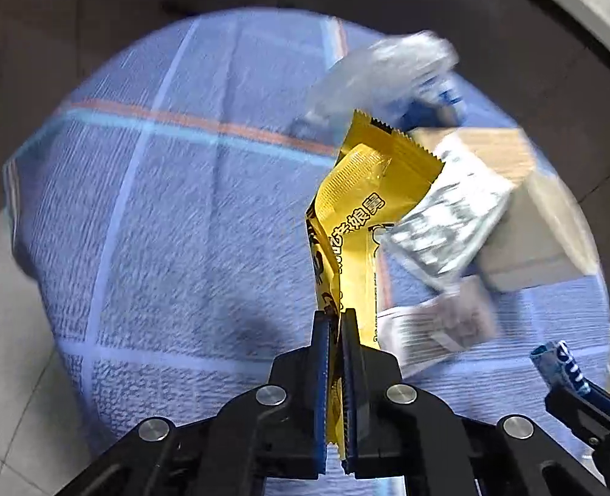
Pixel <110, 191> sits 20.1 centimetres from the camera.
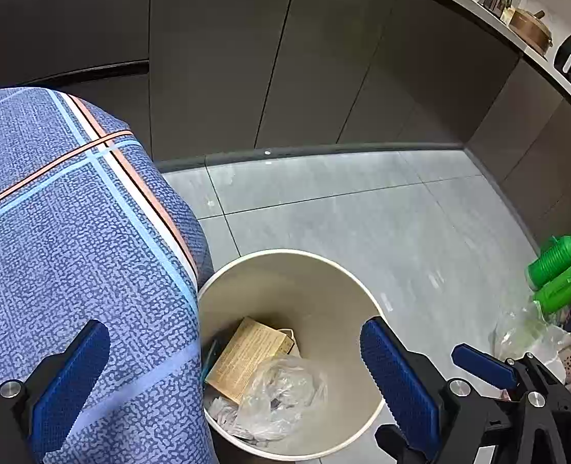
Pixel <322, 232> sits 96.5 centimetres from the camera.
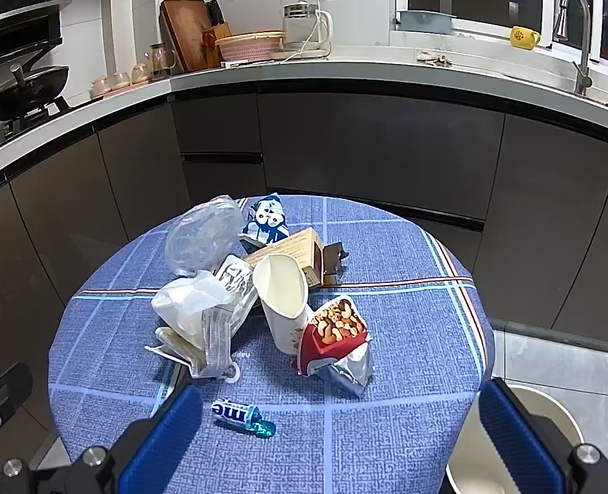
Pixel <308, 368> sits 27.2 centimetres from the camera.
